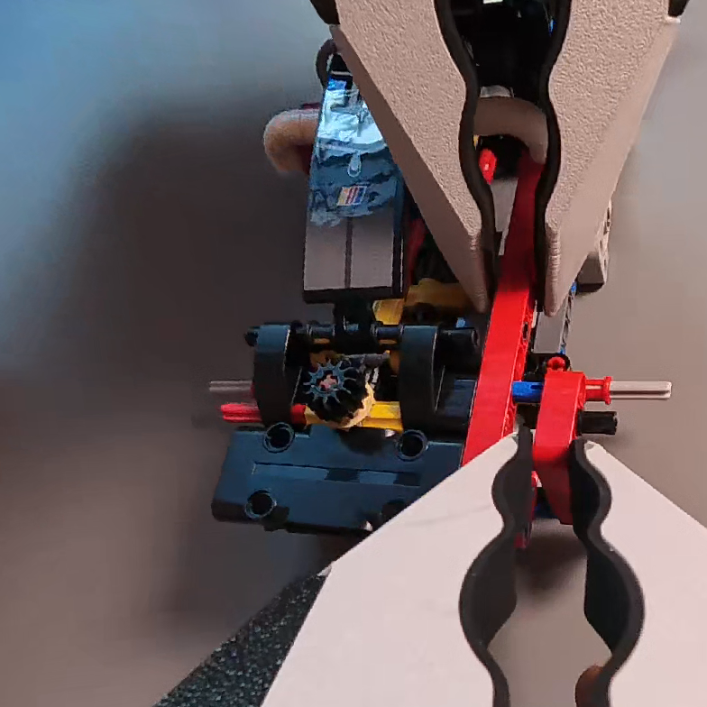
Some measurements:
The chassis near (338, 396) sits 17 cm from the camera.
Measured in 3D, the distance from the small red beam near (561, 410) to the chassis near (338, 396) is 5 cm.
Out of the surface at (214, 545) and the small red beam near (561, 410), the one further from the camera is the surface at (214, 545).
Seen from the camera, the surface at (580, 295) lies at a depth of 22 cm.
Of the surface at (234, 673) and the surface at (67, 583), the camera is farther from the surface at (67, 583).
